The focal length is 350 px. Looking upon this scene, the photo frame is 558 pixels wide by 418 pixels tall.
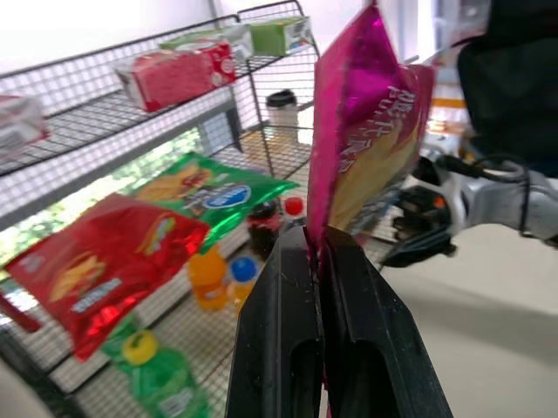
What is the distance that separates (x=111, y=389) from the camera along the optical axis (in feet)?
1.468

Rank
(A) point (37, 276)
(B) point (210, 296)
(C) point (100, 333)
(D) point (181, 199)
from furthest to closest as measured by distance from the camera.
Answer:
(B) point (210, 296), (D) point (181, 199), (A) point (37, 276), (C) point (100, 333)

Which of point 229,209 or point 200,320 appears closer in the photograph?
point 229,209

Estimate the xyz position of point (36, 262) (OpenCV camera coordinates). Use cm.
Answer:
(-24.9, 5.4, 35.1)

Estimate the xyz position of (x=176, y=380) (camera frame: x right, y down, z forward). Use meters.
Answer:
(-0.103, 0.173, 0.347)

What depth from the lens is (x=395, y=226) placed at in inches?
15.80

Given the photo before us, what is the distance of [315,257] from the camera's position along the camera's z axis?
0.082 m

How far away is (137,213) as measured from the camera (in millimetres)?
365

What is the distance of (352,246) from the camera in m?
0.080

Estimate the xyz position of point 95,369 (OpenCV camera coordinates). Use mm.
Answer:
(-254, 221, 473)

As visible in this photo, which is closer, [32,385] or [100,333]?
[100,333]

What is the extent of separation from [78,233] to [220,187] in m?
0.161

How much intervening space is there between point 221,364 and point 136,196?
0.809 ft

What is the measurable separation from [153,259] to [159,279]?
0.090 ft

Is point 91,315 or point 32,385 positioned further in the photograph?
point 32,385

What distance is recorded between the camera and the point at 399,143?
0.120m

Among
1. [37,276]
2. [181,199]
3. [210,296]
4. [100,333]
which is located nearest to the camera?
[100,333]

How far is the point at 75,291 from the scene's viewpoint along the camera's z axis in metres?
0.304

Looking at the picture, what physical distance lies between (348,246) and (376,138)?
1.60 inches

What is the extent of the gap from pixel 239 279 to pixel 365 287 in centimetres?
34.5

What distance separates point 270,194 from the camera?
396 mm

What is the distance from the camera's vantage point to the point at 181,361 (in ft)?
1.177
